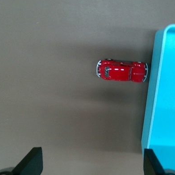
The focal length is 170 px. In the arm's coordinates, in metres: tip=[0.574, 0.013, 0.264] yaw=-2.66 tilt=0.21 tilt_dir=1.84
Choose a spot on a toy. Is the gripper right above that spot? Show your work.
Toy: pixel (122, 70)
Going straight down, the gripper lands at: (105, 79)
Error right in the picture ≈ 0.039 m
Error up in the picture ≈ 0.030 m
Picture right, in the arm's axes = (cos(yaw), sin(yaw)) = (cos(-2.66), sin(-2.66)) = (-0.886, -0.463)
Picture up, in the arm's axes = (-sin(yaw), cos(yaw)) = (0.463, -0.886)
Move = error right × picture right + error up × picture up = 0.039 × (-0.886, -0.463) + 0.030 × (0.463, -0.886) = (-0.021, -0.045) m
Goal = tip + move = (0.574, 0.013) + (-0.021, -0.045) = (0.553, -0.032) m
Length of the move = √((-0.021)² + (-0.045)²) = 0.050 m
Lined up (within 0.02 m)? 0.050 ≥ 0.02, so no
